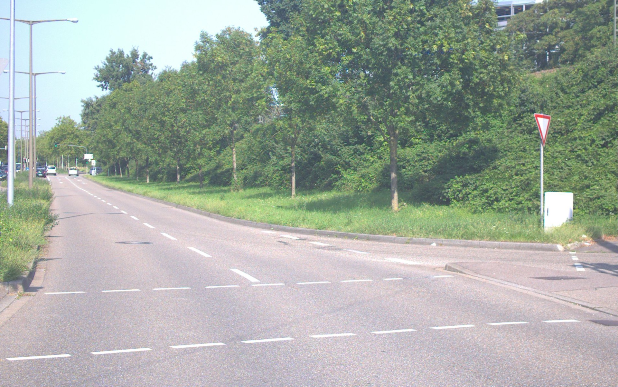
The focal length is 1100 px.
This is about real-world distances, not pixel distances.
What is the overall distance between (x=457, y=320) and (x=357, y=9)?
78.7 ft

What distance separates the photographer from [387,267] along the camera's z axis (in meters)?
18.6

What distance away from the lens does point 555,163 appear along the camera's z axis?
3247 cm

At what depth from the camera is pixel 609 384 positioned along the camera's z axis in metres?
8.32

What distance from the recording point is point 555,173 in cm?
3157

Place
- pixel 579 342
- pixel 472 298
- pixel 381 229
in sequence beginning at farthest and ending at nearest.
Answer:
pixel 381 229 → pixel 472 298 → pixel 579 342

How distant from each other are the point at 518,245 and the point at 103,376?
1740cm

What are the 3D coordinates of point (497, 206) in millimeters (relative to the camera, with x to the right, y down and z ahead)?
(5481, 481, 31752)

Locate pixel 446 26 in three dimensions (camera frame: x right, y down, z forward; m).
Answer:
(3.92, -4.53, 30.90)

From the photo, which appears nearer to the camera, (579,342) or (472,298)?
(579,342)

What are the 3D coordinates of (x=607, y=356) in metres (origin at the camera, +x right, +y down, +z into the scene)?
(2.62, 1.44, 9.61)

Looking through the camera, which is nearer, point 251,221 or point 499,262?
point 499,262

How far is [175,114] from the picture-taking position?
247 ft

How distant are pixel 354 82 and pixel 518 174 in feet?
18.5

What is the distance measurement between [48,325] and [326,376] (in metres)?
3.87

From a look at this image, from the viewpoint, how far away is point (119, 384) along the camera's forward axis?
8.11 m

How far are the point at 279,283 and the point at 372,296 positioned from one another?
168 cm

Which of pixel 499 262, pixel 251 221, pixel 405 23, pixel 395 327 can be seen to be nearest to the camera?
pixel 395 327

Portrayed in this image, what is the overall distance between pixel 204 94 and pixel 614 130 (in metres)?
35.4

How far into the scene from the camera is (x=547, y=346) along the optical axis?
33.2ft

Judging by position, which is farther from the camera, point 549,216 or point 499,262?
point 549,216

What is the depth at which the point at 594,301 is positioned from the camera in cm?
1379

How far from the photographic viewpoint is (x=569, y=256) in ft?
72.0
